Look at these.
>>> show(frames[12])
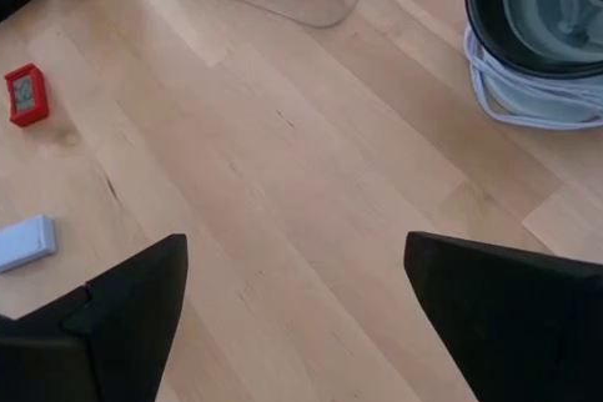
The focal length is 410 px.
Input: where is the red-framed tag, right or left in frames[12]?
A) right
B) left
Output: B
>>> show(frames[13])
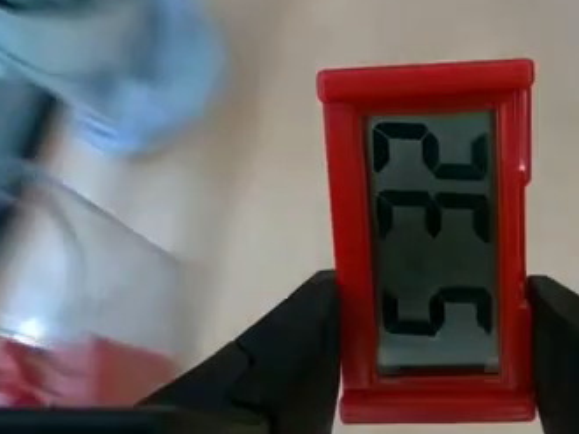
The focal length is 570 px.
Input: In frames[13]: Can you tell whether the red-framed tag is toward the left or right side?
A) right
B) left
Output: A
